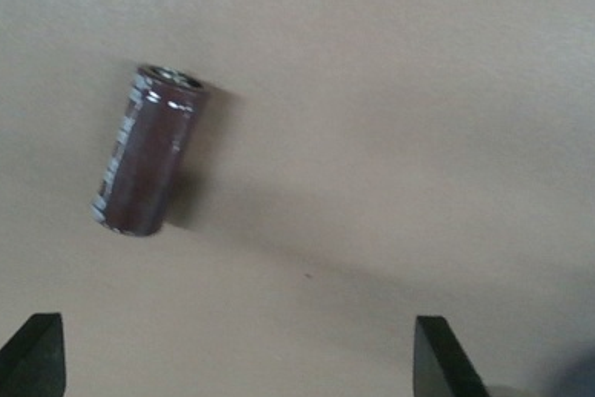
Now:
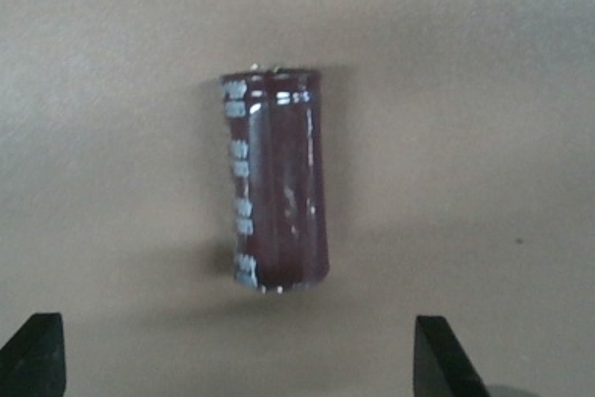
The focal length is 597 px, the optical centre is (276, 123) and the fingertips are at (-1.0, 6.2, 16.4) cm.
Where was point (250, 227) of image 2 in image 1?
[111, 179]
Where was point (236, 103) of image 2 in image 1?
[137, 91]
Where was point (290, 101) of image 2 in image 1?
[176, 107]
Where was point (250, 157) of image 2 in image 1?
[130, 132]
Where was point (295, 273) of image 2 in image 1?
[129, 223]
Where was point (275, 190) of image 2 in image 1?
[138, 162]
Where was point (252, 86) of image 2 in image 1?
[152, 87]
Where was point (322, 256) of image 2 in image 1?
[157, 221]
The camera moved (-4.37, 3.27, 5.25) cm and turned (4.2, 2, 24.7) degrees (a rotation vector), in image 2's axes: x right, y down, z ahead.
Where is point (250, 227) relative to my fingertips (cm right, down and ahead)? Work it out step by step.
In image 1: (111, 179)
Lens distortion: small
Without the rotation = (111, 179) rotated by (-4.2, -2, -24.7) degrees = (136, 293)
Disparity in x = 136 − 250 = -114 px
Pixels from centre = 136 − 276 = -140 px
Depth = (focal length × move right − pixels from centre × move ahead) ÷ disparity = (597 × (-4.37) − (-140) × 5.25) ÷ (-114) = (-2608.89 − (-735)) ÷ (-114) = -1873.89 ÷ (-114) = 16.4 cm
Right of the camera = (x − centre x) × depth ÷ focal length = (250 − 276) × 16.4 ÷ 597 = -0.7 cm
Down from the camera = (y − centre y) × depth ÷ focal length = (227 − 123) × 16.4 ÷ 597 = 2.9 cm
From the fingertips = (right, down, depth) − fingertips = (-0.7, 2.9, 16.4) − (-1.0, 6.2, 16.4) = (0.3, -3.3, 0.0) cm
Between the fingers? no
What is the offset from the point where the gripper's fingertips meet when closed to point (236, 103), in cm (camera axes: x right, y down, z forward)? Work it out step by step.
In image 1: (137, 91)
Lens distortion: small
Without the rotation = (137, 91) rotated by (-4.2, -2, -24.7) degrees = (124, 200)
Disparity in x = 124 − 236 = -112 px
Pixels from centre = 124 − 276 = -152 px
Depth = (focal length × move right − pixels from centre × move ahead) ÷ disparity = (597 × (-4.37) − (-152) × 5.25) ÷ (-112) = (-2608.89 − (-798)) ÷ (-112) = -1810.89 ÷ (-112) = 16.2 cm
Right of the camera = (x − centre x) × depth ÷ focal length = (236 − 276) × 16.2 ÷ 597 = -1.1 cm
Down from the camera = (y − centre y) × depth ÷ focal length = (103 − 123) × 16.2 ÷ 597 = -0.5 cm
From the fingertips = (right, down, depth) − fingertips = (-1.1, -0.5, 16.2) − (-1.0, 6.2, 16.4) = (-0.1, -6.7, -0.2) cm
Between the fingers? no
